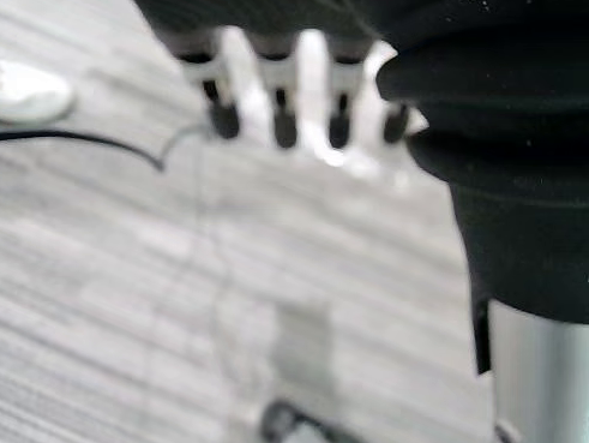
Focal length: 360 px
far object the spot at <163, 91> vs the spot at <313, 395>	The spot at <163, 91>.
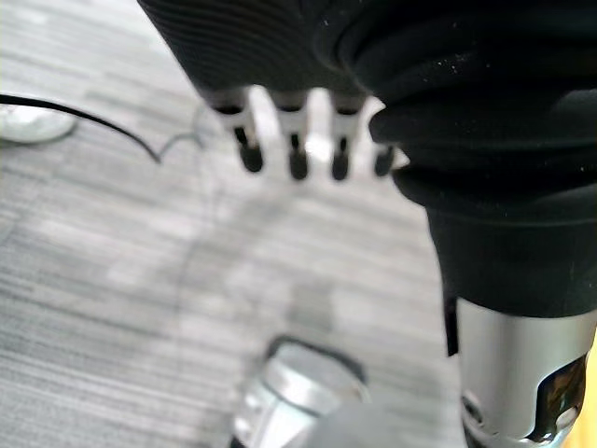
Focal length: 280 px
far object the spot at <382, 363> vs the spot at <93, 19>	The spot at <93, 19>.
